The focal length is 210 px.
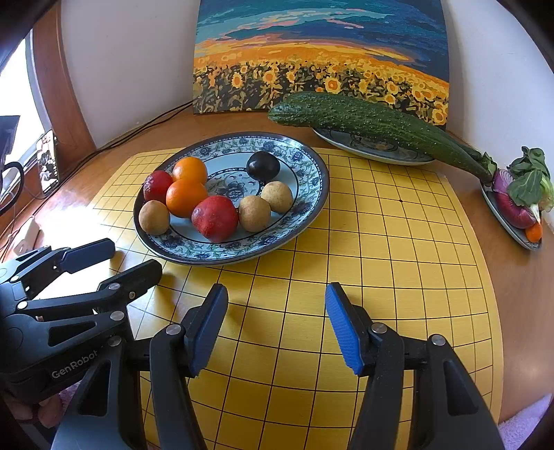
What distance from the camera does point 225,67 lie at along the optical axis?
30.4 centimetres

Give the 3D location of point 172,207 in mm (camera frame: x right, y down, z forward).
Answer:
(-79, -18, 144)

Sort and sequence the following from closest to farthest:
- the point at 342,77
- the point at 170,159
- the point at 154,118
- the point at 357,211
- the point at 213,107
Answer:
the point at 357,211 → the point at 170,159 → the point at 342,77 → the point at 213,107 → the point at 154,118

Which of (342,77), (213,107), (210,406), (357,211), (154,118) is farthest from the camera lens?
(154,118)

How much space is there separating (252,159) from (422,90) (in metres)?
0.330

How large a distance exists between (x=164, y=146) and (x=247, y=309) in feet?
0.975

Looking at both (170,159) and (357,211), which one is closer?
(357,211)

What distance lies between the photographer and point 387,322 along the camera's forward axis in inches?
4.32

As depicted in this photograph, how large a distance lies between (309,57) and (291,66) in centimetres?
3.5

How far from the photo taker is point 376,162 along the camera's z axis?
0.217 m

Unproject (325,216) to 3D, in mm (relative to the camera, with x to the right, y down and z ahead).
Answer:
(38, -12, 167)

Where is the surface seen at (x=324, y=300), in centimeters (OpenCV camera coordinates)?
(2.8, 4.2, 12.3)

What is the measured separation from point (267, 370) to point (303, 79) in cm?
38.8

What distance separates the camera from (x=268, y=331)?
4.44 inches

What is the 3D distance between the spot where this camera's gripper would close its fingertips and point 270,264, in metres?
0.020

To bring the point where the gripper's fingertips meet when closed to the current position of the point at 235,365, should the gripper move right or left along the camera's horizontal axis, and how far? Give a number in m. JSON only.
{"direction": "left", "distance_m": 0.025}

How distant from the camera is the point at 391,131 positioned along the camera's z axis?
182 mm

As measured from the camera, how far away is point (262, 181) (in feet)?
0.620

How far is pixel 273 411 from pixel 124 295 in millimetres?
102

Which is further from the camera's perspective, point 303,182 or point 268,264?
point 303,182

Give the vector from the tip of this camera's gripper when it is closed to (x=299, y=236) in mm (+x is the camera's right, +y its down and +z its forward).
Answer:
(14, -33, 26)

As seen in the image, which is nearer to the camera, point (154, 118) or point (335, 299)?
point (335, 299)

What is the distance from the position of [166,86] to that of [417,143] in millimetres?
521

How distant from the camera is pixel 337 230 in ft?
0.515

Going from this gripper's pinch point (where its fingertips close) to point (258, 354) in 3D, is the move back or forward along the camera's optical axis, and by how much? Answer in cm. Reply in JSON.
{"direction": "back", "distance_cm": 2.5}

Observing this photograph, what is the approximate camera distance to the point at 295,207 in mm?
164

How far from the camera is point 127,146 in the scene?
325mm
